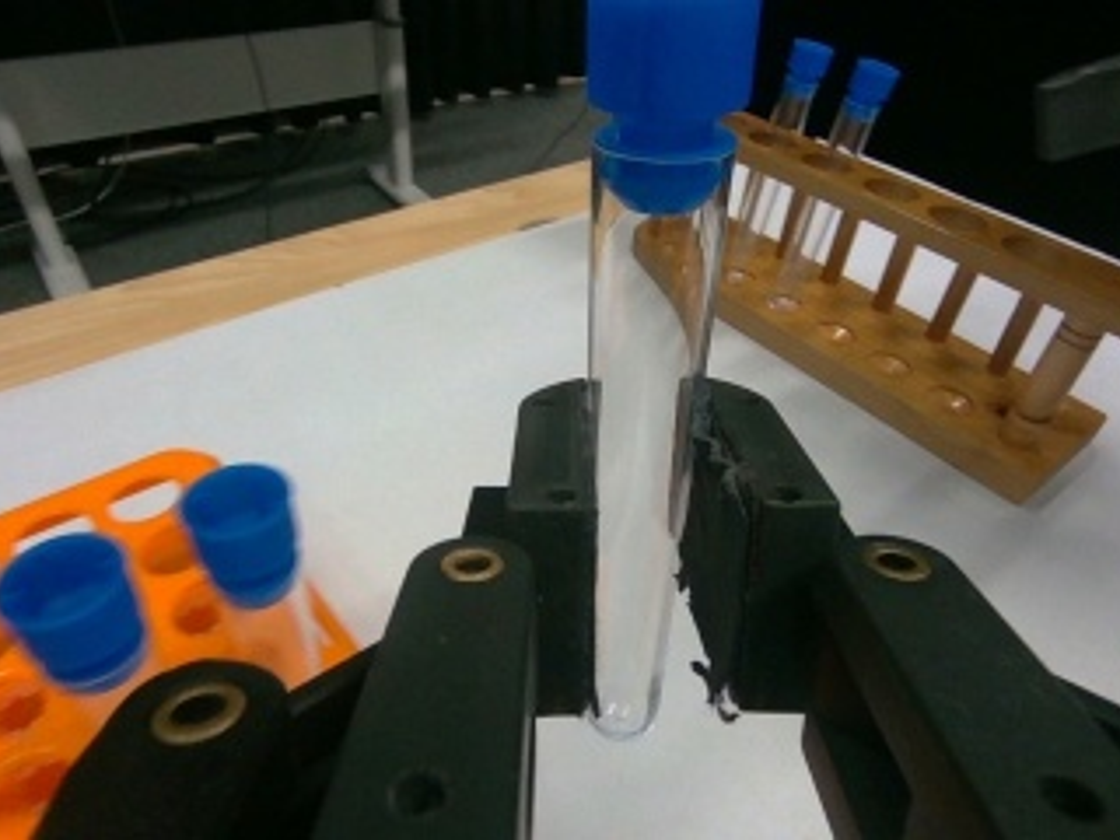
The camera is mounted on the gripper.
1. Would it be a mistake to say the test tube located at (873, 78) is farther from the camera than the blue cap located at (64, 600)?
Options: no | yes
no
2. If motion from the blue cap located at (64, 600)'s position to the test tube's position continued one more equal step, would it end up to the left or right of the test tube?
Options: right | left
right
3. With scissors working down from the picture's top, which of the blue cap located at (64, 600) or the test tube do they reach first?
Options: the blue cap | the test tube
the test tube
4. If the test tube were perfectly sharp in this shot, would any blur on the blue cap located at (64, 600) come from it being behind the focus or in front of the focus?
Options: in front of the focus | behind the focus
in front of the focus
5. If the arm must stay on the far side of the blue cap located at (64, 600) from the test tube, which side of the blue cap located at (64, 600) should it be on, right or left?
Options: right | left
left
